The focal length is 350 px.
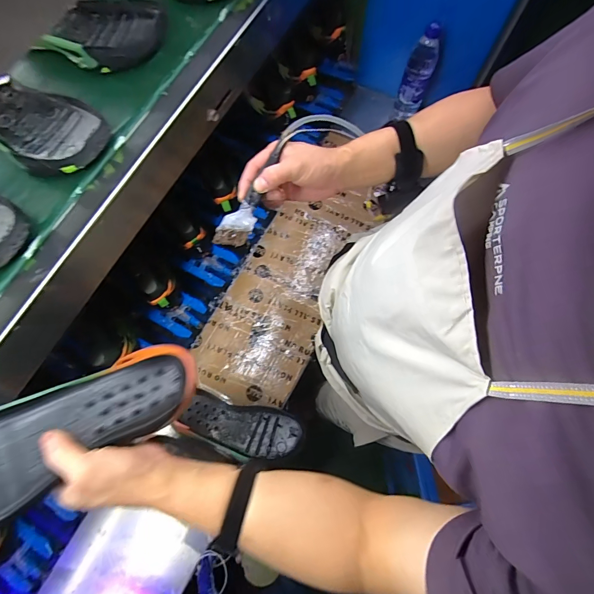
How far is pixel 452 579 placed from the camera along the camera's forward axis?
0.23 m

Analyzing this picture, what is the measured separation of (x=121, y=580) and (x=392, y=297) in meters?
0.78

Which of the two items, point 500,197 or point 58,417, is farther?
point 58,417

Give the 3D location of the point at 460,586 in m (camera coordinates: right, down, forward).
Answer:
(0.105, 0.187, 0.224)

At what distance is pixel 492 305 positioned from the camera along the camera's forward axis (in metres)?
0.22

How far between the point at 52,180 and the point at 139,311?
0.44 m

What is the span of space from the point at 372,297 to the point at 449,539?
0.638ft

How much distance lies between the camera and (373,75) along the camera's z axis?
101.4 cm

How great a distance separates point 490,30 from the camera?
2.773 ft

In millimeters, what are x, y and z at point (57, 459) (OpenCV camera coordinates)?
(-224, 152, 324)

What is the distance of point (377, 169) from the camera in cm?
45.0

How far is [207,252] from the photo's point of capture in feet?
2.87

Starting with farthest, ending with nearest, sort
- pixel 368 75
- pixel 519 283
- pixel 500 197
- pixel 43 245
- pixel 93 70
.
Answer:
1. pixel 368 75
2. pixel 93 70
3. pixel 43 245
4. pixel 500 197
5. pixel 519 283

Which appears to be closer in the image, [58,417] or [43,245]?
[58,417]

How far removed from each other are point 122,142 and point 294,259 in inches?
17.84

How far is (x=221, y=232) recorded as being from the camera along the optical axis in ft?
1.40

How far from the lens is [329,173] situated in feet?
1.43

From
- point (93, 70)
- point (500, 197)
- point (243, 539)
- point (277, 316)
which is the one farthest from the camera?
point (277, 316)

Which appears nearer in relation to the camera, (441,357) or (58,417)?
(441,357)

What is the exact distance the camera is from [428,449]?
0.889ft

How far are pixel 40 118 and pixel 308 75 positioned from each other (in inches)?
27.79

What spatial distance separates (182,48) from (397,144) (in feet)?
1.13

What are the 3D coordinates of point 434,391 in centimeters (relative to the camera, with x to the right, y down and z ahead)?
(10.1, 6.9, 25.5)
